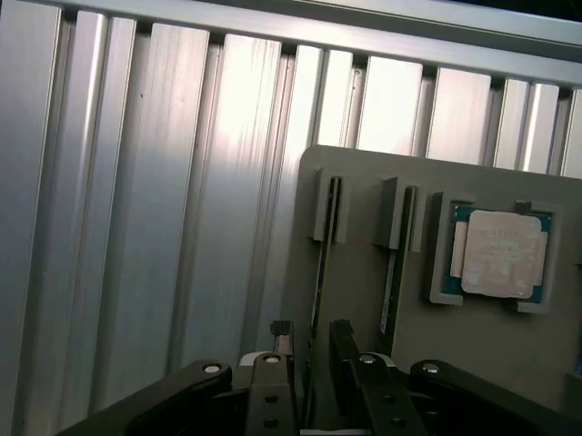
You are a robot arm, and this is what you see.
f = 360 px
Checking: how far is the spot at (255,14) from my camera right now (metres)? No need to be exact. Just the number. 0.19
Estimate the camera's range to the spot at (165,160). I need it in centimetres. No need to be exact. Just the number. 19
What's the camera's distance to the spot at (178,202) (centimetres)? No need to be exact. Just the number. 19
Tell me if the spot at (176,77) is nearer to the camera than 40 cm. Yes.
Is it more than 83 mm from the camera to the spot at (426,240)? Yes.
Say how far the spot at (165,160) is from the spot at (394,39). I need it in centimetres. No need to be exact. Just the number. 14
